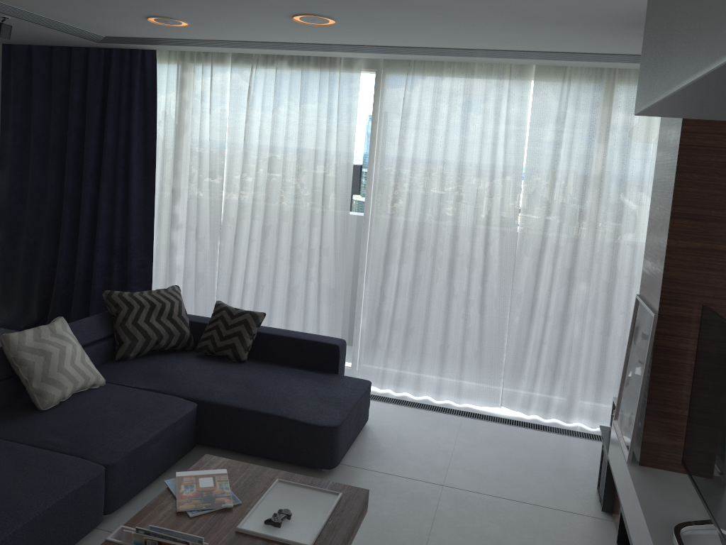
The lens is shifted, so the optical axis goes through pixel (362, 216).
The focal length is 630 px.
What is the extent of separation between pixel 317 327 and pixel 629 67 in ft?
9.83

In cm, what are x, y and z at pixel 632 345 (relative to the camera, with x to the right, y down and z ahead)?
(138, 66, 322)

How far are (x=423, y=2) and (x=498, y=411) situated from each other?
10.2 ft

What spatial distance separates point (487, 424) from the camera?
14.6 ft

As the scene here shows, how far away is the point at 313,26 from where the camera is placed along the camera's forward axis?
148 inches

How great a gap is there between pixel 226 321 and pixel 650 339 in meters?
2.80

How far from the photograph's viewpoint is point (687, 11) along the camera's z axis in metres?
0.19

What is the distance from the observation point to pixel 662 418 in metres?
2.82

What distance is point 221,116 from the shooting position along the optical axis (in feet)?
16.9

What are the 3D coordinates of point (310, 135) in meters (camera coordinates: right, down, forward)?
(-0.42, -0.65, 5.03)

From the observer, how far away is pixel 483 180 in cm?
463

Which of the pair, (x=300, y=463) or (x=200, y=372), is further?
(x=200, y=372)

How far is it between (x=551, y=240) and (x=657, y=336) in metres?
1.79

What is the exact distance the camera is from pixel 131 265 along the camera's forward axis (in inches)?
212

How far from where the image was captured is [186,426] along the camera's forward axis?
3.52 metres

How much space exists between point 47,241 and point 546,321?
4.31 meters

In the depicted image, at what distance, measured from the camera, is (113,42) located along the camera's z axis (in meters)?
4.93

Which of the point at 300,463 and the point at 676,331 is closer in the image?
the point at 676,331

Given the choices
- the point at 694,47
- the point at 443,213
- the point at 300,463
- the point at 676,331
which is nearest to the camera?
the point at 694,47

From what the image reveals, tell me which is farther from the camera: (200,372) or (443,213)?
(443,213)

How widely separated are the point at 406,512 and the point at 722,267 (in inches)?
76.1

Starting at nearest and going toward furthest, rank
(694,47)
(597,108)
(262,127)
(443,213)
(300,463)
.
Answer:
(694,47) → (300,463) → (597,108) → (443,213) → (262,127)

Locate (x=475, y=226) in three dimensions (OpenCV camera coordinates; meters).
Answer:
(0.83, 0.07, 4.63)
